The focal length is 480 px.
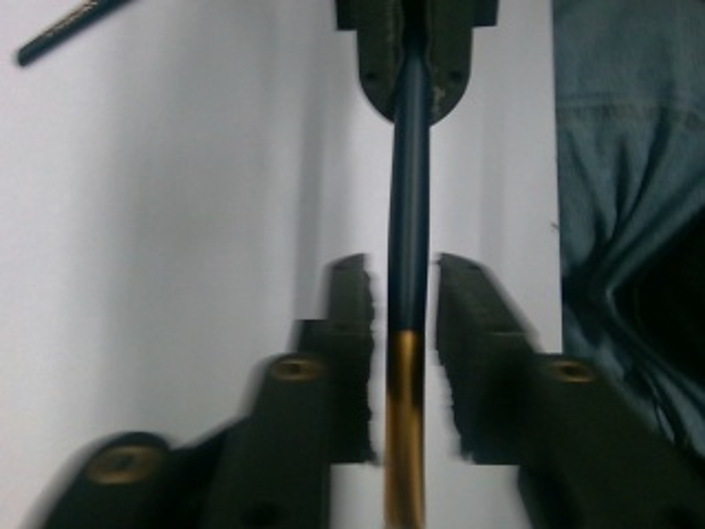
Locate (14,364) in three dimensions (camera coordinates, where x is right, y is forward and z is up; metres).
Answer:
(-0.126, 0.179, -0.037)

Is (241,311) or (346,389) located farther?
(241,311)

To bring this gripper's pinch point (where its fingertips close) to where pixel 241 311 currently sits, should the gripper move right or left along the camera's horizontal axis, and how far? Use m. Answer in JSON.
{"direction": "left", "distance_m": 0.053}

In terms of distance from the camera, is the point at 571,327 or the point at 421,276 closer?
the point at 421,276

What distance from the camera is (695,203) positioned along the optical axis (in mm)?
259

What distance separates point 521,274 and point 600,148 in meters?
0.13

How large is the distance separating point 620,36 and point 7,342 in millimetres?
323

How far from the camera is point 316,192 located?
0.18 metres

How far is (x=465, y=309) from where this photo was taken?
0.270ft

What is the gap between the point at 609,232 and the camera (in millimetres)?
280

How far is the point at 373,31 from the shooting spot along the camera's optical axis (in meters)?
0.08

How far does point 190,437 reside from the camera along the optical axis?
17.4 cm

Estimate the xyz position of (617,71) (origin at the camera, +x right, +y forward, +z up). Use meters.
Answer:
(0.144, 0.254, 0.104)

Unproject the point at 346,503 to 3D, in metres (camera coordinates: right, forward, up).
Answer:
(-0.002, 0.170, -0.085)

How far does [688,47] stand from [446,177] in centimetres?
18.2

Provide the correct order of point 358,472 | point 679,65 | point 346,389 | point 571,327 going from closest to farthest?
point 346,389, point 358,472, point 679,65, point 571,327

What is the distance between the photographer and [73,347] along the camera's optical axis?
179 millimetres

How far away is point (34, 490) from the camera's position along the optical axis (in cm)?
17.4

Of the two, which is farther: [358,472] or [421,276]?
[358,472]

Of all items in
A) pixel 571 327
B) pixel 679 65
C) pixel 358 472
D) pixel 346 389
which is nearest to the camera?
pixel 346 389

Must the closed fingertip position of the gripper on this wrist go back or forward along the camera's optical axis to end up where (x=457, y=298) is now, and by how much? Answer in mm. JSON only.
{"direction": "back", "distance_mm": 26}

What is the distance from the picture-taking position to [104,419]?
6.92 inches

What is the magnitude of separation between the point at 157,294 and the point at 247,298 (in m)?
0.03

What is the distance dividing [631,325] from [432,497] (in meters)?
0.17

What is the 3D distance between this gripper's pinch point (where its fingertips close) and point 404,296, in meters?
0.03

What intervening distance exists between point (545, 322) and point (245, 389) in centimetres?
11.2

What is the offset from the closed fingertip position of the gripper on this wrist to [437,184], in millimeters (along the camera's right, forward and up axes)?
(20, 67, 38)
